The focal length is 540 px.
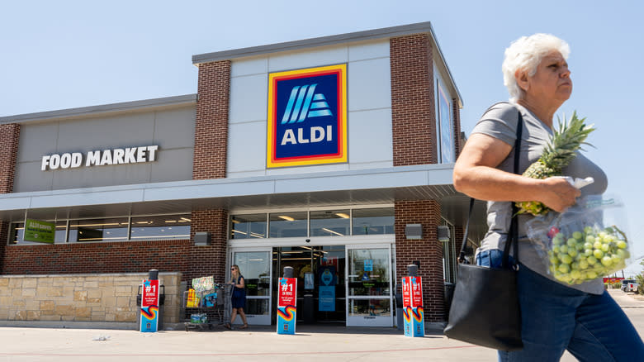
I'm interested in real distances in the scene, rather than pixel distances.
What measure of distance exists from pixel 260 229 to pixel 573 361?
402 inches

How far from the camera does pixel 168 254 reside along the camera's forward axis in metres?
16.1

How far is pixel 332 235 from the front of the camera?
1493cm

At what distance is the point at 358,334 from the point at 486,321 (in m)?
10.1

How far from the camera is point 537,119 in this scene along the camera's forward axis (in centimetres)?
209

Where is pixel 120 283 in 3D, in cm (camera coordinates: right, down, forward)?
(-522, 267, 1391)

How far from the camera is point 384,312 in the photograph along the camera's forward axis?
1395 cm

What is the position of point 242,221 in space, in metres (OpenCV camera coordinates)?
(-2.36, 1.21, 15.88)

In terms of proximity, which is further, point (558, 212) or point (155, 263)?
point (155, 263)

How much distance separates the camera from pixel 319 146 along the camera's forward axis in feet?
49.3

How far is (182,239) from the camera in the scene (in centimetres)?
1608

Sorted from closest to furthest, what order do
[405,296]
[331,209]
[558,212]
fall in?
[558,212], [405,296], [331,209]

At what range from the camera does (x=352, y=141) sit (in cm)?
1474

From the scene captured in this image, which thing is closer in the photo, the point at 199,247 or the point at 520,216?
the point at 520,216

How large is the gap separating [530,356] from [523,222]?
47 centimetres

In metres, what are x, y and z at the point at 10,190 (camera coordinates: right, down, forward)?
(-10.59, 0.32, 18.19)

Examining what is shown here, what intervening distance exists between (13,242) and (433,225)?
1428cm

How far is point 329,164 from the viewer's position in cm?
1480

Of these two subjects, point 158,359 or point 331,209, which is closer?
point 158,359

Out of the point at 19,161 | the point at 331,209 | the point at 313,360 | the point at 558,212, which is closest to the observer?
the point at 558,212

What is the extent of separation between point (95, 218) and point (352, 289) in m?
9.00

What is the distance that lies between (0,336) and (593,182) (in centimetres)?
1213

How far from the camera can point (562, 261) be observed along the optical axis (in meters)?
1.75
